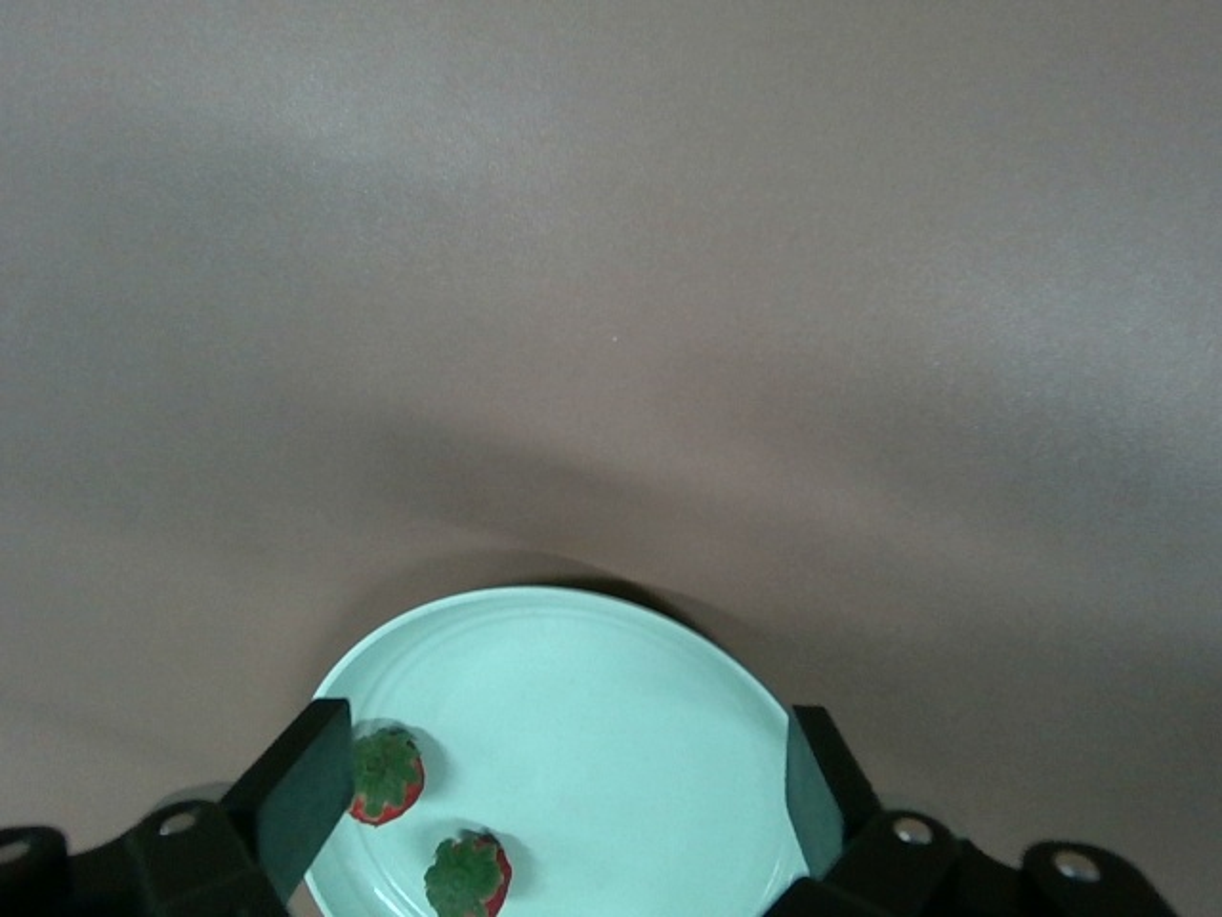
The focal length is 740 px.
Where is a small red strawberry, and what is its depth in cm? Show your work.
Position in the image: (468, 877)
Edge pixels: (426, 874), (510, 874)
Apparent size = 510 - 426 = 84 px
Actual size ~ 3.1 cm
Distance from the camera = focal length * actual size / apparent size = 740 * 3.1 / 84 = 27.3 cm
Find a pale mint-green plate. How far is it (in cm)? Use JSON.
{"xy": [587, 730], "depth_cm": 27.4}
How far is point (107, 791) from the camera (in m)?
0.320
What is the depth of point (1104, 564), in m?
0.240
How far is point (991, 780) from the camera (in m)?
0.263
